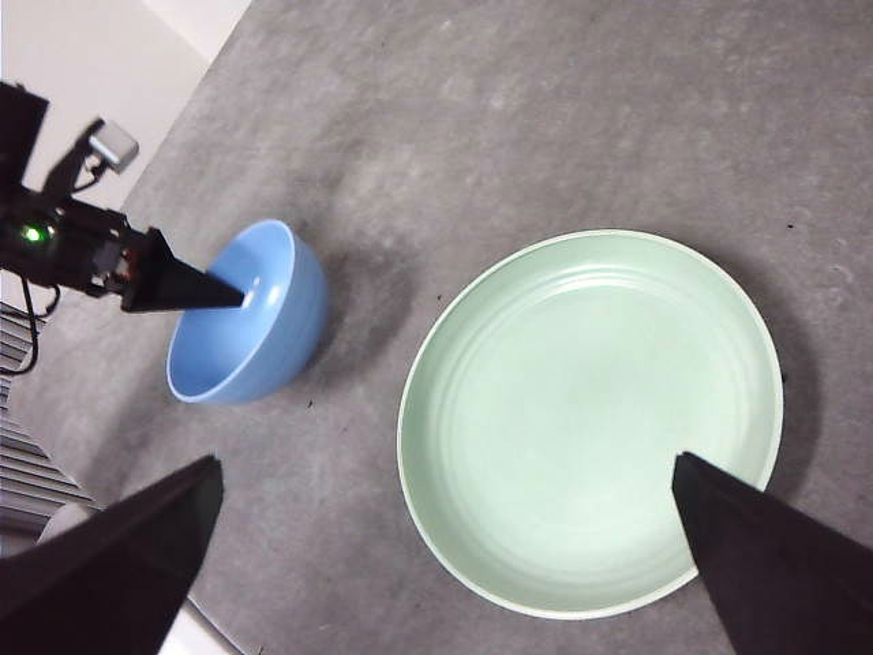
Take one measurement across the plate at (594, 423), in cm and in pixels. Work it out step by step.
True span ≈ 19.5 cm
Opposite edges: (461, 580), (712, 262)
Span in pixels = √((712 - 461)² + (580 - 262)²) = 405 px
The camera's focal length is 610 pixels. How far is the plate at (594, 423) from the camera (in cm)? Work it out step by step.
Distance from the camera = focal length · true span / span in pixels = 610 · 19.5 / 405 = 29.4 cm
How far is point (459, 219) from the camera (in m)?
0.44
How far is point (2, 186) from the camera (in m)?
0.37
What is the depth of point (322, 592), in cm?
36.8
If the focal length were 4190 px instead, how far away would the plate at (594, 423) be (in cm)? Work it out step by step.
Distance from the camera = focal length · true span / span in pixels = 4190 · 19.5 / 405 = 201.7 cm
